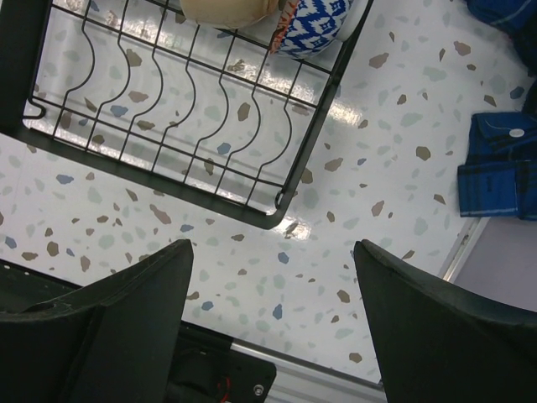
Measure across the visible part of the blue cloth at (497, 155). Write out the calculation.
True size ≈ 11.0 cm
Edges: (497, 113), (497, 215)
Apparent size = 215 - 113 = 102 px
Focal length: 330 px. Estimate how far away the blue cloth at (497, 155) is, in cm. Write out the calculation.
Depth = focal length × true size / apparent size = 330 × 11.0 / 102 = 35.6 cm
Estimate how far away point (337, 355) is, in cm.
43.3
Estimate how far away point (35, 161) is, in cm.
36.9
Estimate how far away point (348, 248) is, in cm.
39.8
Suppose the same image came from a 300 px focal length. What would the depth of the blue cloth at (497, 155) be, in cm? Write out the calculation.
Depth = focal length × true size / apparent size = 300 × 11.0 / 102 = 32.4 cm
